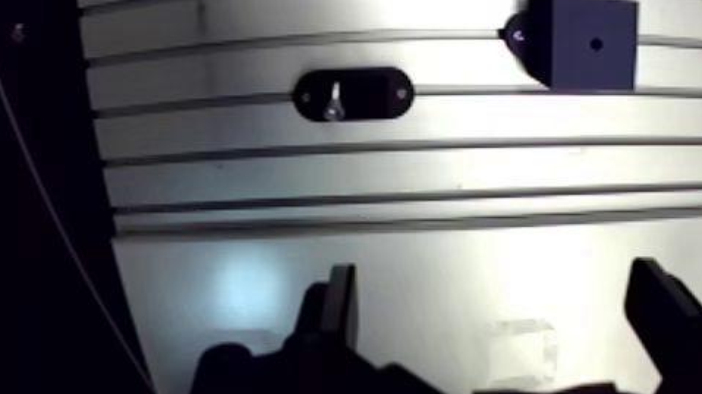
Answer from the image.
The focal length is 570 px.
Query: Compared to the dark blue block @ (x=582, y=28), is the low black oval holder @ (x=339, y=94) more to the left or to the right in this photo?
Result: left
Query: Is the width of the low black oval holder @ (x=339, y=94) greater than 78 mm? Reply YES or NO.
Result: NO
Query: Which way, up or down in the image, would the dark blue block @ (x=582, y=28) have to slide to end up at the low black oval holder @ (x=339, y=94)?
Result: down
